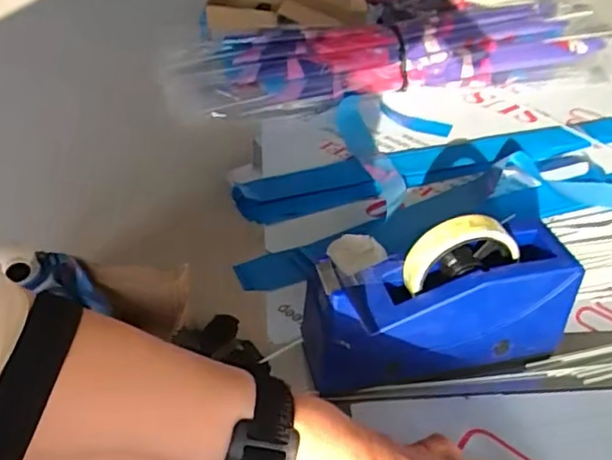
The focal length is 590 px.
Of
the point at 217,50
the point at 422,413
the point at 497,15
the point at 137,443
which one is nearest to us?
the point at 137,443

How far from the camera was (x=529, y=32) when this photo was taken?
875 mm

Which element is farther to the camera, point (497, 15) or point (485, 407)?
point (497, 15)

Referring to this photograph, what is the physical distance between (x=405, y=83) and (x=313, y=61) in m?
0.14

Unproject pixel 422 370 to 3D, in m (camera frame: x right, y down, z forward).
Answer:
(0.090, 0.109, 0.460)

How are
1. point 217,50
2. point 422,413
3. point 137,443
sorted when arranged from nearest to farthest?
point 137,443
point 422,413
point 217,50

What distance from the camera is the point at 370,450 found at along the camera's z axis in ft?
1.04

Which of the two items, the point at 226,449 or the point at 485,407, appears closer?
the point at 226,449

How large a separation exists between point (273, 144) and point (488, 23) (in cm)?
36.1

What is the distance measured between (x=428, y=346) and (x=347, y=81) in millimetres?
464

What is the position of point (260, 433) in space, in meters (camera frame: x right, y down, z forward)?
(-0.022, 0.099, 0.287)

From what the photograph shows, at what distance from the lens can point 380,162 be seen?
709 millimetres

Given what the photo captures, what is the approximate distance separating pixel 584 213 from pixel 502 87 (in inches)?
11.61

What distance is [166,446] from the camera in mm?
276

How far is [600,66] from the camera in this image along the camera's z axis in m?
0.90

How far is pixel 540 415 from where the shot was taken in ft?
1.50

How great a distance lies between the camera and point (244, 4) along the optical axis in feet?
7.37

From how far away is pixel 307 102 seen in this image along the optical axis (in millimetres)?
803

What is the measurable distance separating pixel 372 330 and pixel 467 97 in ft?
1.78

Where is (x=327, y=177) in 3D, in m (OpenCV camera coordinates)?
(0.025, -0.060, 0.676)

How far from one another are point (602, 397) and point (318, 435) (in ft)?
0.93

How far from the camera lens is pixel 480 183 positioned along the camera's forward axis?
0.68m

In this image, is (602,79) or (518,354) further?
(602,79)
